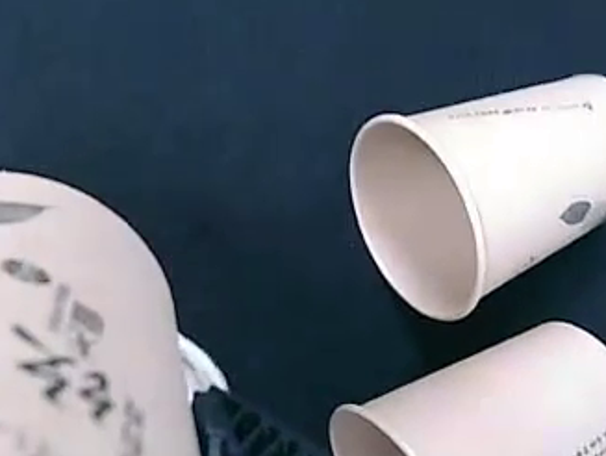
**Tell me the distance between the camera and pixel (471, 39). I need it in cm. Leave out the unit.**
36.1

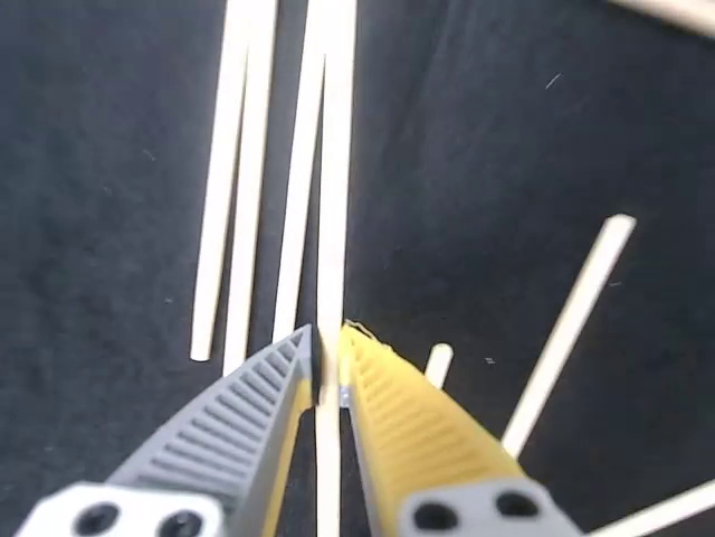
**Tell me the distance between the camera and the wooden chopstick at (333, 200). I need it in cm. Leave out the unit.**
13.8

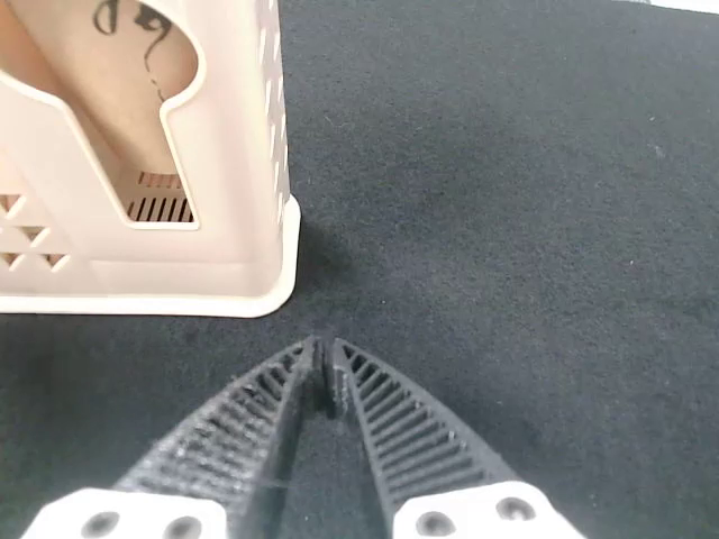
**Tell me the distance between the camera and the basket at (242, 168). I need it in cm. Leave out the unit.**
14.9

